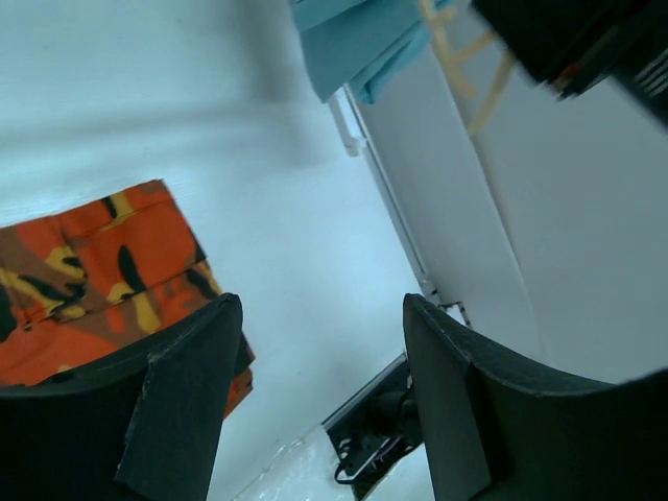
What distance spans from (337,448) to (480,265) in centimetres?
42.9

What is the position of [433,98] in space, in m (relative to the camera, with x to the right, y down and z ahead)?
(0.174, -0.283, 0.730)

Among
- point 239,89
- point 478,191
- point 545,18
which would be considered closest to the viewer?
point 545,18

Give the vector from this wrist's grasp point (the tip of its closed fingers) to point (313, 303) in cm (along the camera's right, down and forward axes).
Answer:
(-2.8, 5.1, 44.0)

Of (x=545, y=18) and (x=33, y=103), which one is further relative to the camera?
(x=33, y=103)

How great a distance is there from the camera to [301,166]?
0.64m

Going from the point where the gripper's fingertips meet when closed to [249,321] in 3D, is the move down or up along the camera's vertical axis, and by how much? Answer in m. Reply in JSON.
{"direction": "down", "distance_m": 0.067}

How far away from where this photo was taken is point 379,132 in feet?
2.63

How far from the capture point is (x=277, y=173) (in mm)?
604

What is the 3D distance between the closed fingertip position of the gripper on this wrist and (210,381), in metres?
0.05

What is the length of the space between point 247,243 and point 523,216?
48.0 cm

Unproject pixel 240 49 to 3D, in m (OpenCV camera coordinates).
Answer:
(-0.147, -0.315, 0.618)

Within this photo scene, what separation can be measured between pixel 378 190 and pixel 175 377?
0.69 m

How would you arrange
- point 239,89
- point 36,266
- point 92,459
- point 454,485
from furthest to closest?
point 239,89 → point 36,266 → point 454,485 → point 92,459

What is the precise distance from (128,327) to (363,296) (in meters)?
0.36

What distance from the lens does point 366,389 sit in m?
0.61

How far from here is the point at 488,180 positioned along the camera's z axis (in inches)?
28.64

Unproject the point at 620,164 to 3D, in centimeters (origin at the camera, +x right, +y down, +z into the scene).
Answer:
(42.7, -13.8, 60.8)

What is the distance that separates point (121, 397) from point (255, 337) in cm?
45.9

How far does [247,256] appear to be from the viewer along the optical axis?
538 millimetres

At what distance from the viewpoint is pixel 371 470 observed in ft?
1.91

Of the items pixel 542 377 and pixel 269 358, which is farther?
pixel 269 358

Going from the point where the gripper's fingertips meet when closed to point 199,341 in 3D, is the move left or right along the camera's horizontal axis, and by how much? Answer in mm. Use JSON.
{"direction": "left", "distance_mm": 30}

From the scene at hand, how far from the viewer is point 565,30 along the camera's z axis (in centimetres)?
24.9

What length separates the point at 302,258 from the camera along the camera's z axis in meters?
0.60

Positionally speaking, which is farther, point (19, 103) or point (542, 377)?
point (19, 103)

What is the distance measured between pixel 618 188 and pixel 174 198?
0.64 meters
